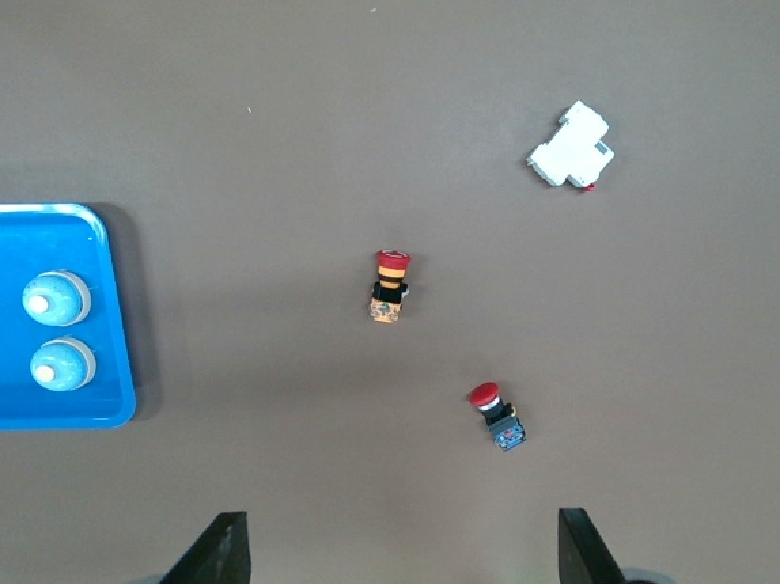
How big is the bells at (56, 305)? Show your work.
Physical span ≈ 6.3 cm
Edge pixels: (56, 270), (56, 326)
Span in pixels = 326 − 270 = 56 px
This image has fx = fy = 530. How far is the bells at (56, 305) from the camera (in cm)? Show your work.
Distance = focal length × physical span ÷ span in pixels = 530 × 6.3 ÷ 56 = 59.6 cm
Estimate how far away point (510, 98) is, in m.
0.560
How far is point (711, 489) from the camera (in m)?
0.670
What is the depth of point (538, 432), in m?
0.653
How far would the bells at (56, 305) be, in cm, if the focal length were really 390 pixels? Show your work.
Distance = focal length × physical span ÷ span in pixels = 390 × 6.3 ÷ 56 = 43.9 cm
